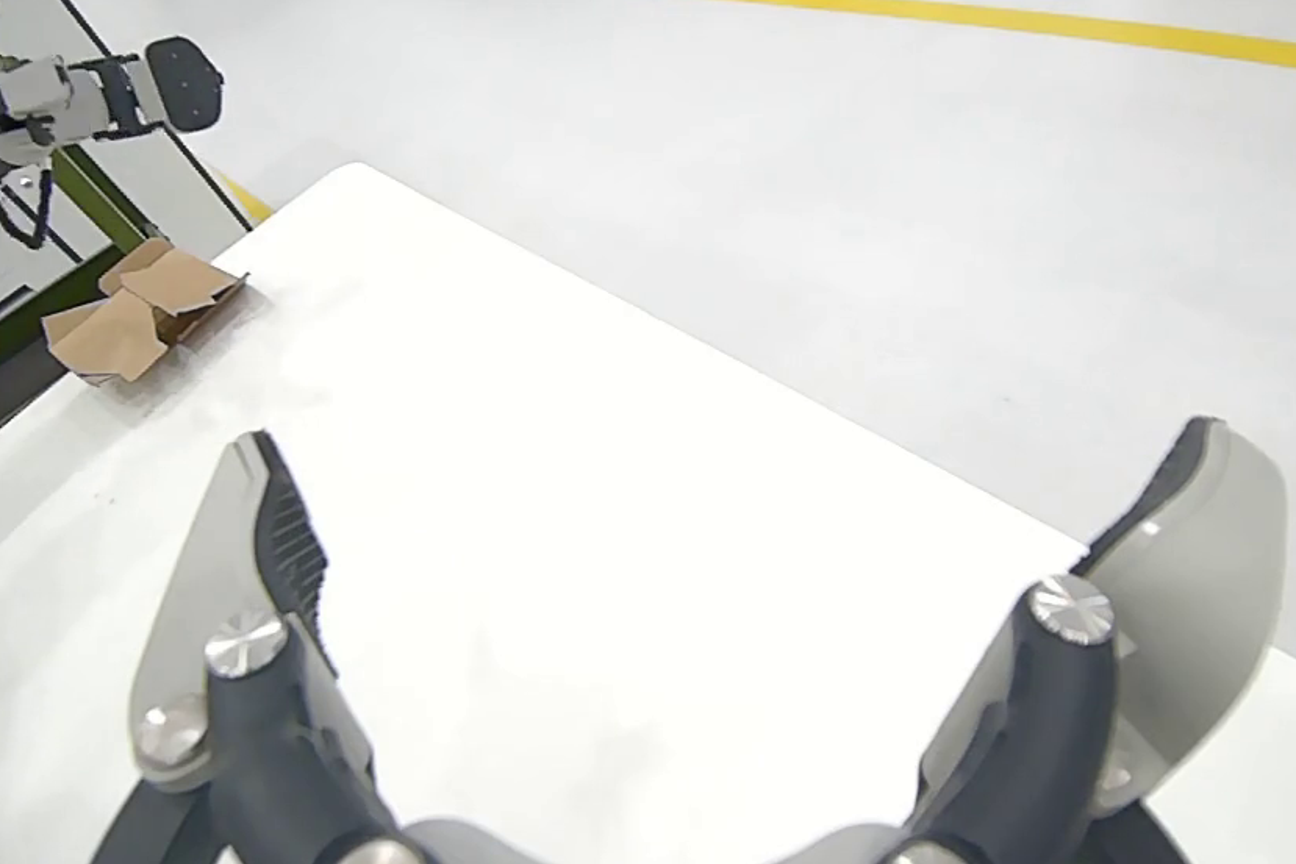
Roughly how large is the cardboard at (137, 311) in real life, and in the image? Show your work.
True size: about 13.1 cm
Edge pixels: (66, 366), (202, 263)
Apparent size = sqrt((202 - 66)^2 + (366 - 263)^2) = 171 px
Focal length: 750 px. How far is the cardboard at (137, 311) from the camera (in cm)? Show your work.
Distance = focal length * true size / apparent size = 750 * 13.1 / 171 = 57.5 cm
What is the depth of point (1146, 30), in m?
1.634
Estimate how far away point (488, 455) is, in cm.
45.1
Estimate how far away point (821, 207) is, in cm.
149.3
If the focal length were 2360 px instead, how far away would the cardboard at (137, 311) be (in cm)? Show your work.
Distance = focal length * true size / apparent size = 2360 * 13.1 / 171 = 180.8 cm
